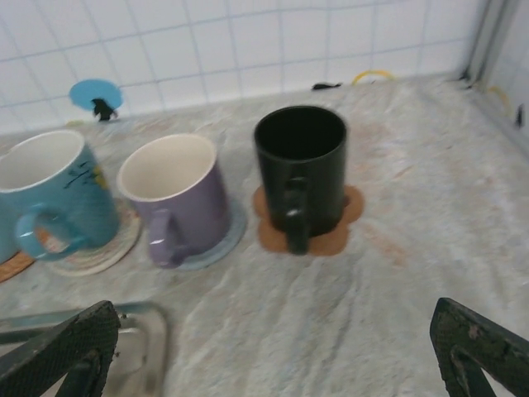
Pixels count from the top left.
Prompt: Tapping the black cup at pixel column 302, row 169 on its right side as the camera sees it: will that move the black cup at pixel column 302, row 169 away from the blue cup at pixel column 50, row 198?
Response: no

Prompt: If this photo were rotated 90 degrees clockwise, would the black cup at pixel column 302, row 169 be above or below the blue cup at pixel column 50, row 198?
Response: below

